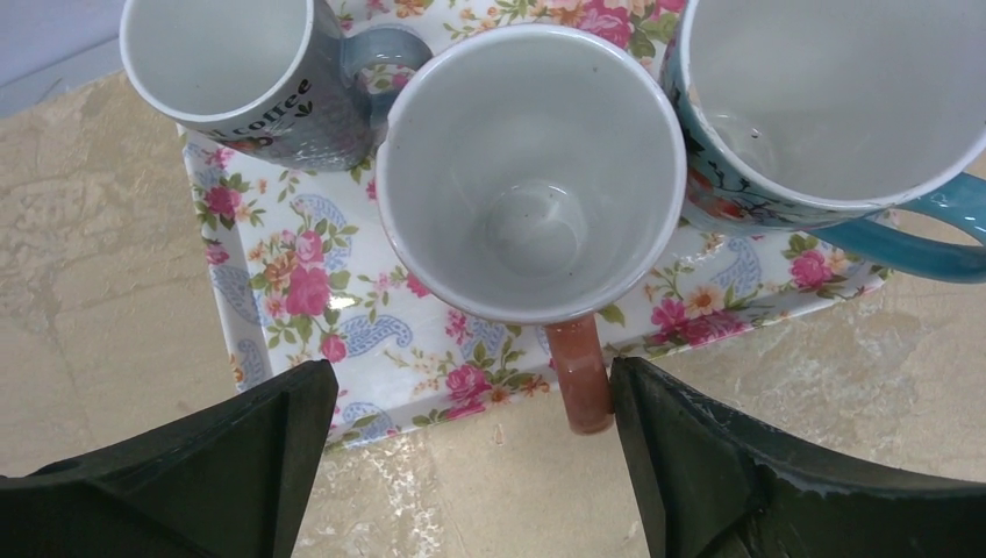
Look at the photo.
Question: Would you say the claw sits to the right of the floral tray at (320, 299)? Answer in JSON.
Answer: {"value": true}

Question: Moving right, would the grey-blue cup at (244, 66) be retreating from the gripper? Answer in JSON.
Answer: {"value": false}

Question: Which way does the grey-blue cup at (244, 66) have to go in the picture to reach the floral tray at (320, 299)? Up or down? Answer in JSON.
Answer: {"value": "down"}

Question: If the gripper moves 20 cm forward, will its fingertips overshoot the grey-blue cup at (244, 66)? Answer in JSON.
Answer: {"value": true}

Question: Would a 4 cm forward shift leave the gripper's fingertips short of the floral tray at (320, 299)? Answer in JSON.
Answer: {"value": true}

